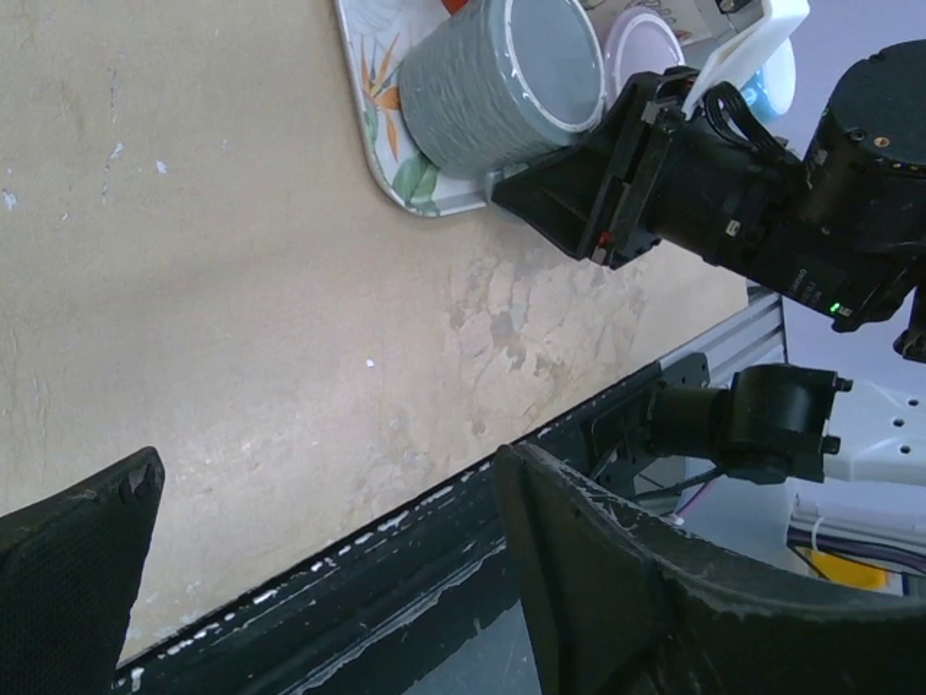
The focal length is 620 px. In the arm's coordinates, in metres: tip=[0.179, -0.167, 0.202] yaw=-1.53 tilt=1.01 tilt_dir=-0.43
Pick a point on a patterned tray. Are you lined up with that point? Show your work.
Patterned tray: pixel (439, 196)
Going straight down, the gripper lands at: (125, 411)
Gap right in the picture ~ 0.197 m
Gap up in the picture ~ 0.136 m
Picture right, in the arm's axes = (cos(yaw), sin(yaw)) = (cos(-1.53), sin(-1.53)) = (0.041, -0.999)
Picture up, in the arm's axes = (-sin(yaw), cos(yaw)) = (0.999, 0.041)
Move = gap right * picture right + gap up * picture up = 0.197 * (0.041, -0.999) + 0.136 * (0.999, 0.041) = (0.144, -0.191) m
Goal = tip + move = (0.179, -0.167) + (0.144, -0.191) = (0.323, -0.358) m
Distance to move = sqrt(0.144**2 + (-0.191)**2) = 0.239 m
Lined up (within 0.02 m)? 0.239 >= 0.02, so no
